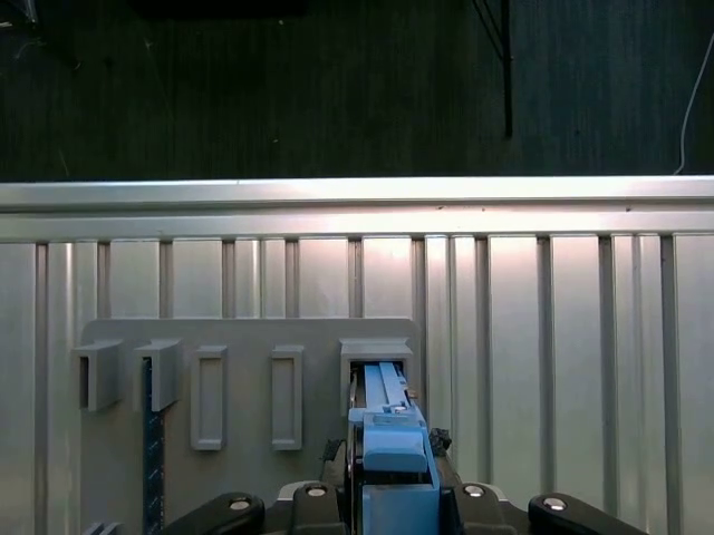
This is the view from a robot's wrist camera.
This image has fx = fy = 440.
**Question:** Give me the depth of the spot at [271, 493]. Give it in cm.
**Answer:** About 26.5 cm.

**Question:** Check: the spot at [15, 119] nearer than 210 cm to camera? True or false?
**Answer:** True.

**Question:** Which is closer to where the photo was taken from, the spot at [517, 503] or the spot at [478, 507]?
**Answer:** The spot at [478, 507].

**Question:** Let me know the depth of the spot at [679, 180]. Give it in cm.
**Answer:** About 27.9 cm.

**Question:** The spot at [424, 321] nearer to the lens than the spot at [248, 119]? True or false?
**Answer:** True.

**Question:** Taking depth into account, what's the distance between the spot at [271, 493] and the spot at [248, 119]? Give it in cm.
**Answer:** About 100.3 cm.

